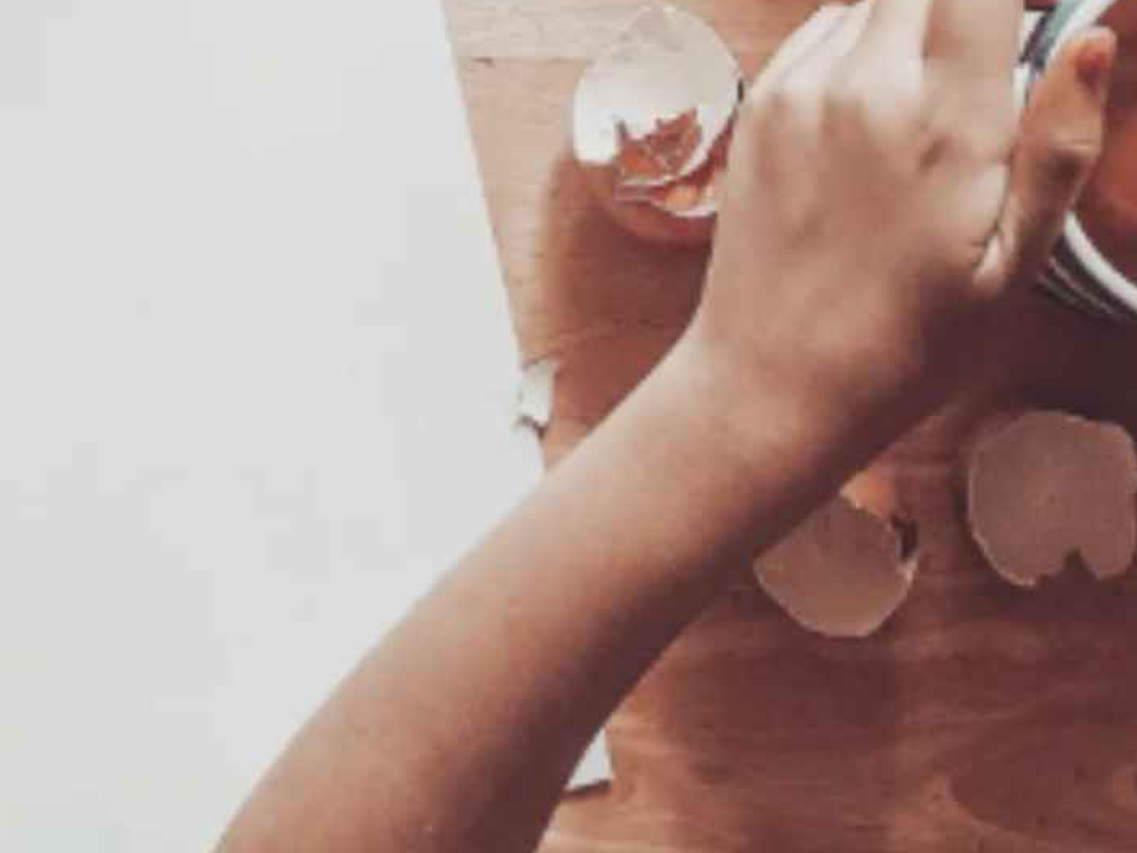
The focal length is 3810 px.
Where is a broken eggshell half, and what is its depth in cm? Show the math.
Location: (660, 124)
Edges: (654, 241), (665, 5)
Apparent span = √((665 - 654)² + (241 - 5)²) = 236 px
Actual span ≈ 5.8 cm
Distance from the camera = focal length · actual span / apparent span = 3810 · 5.8 / 236 = 93.6 cm
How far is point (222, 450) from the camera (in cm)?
93.7
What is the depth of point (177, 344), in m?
0.94
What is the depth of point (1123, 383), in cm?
94.2
